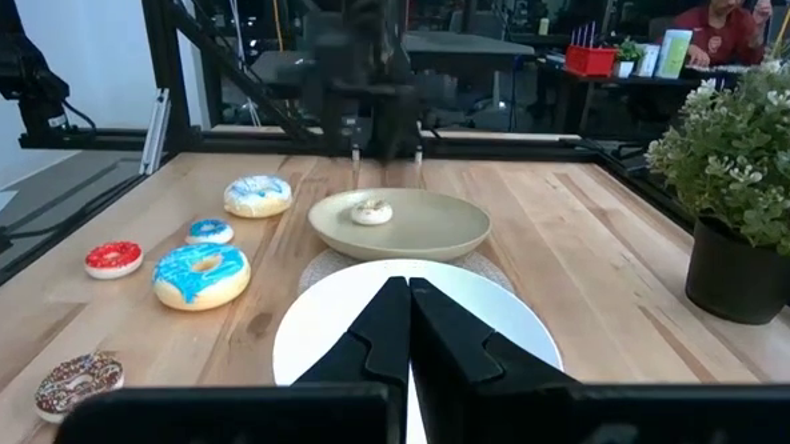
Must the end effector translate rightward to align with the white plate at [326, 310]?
No
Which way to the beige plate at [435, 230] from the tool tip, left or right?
Right
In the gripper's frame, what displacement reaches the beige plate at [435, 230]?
Right by 6.1 centimeters, down by 12.6 centimeters, forward by 36.0 centimeters
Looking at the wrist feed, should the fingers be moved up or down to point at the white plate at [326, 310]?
Down
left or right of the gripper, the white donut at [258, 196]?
Left
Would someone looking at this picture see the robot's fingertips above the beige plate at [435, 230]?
No
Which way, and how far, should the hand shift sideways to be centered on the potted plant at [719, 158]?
Right by 25.3 centimeters
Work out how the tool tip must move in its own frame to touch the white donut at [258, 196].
Left by 14.8 centimeters, down by 10.2 centimeters, forward by 40.8 centimeters
